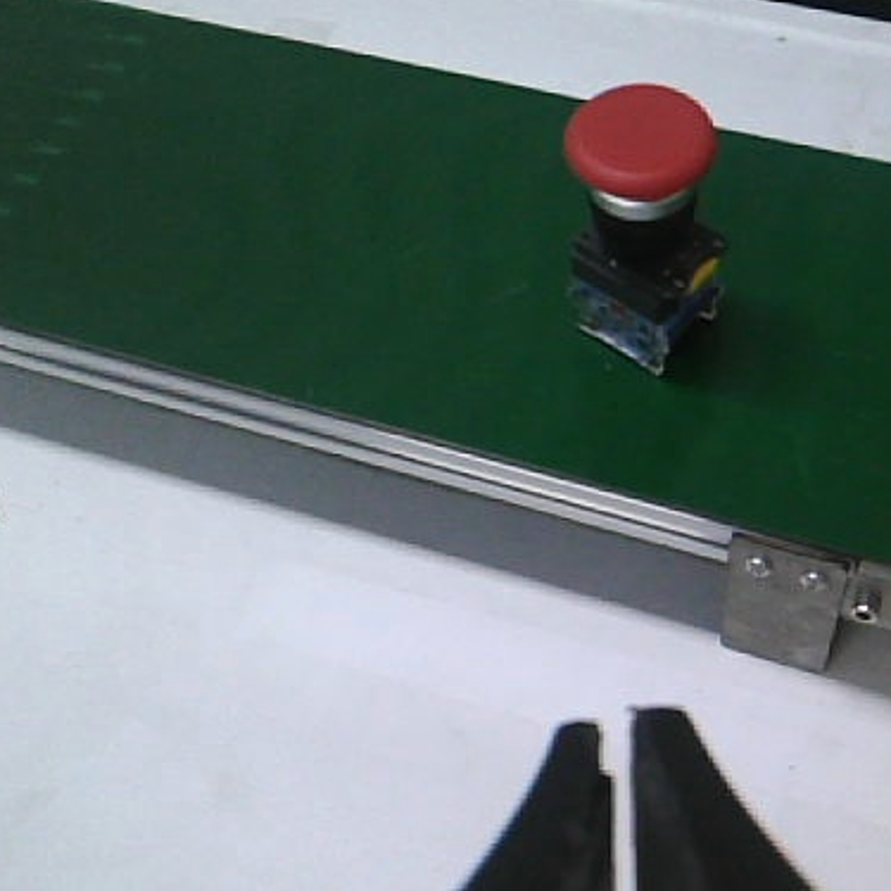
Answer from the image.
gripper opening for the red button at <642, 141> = 4 cm
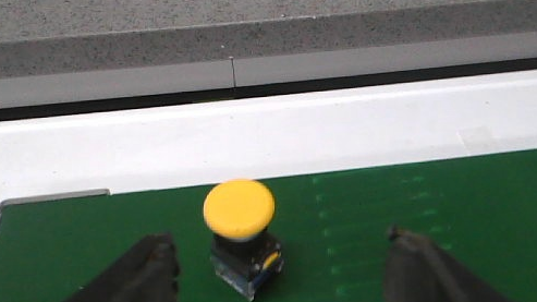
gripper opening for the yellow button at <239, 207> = 4 cm
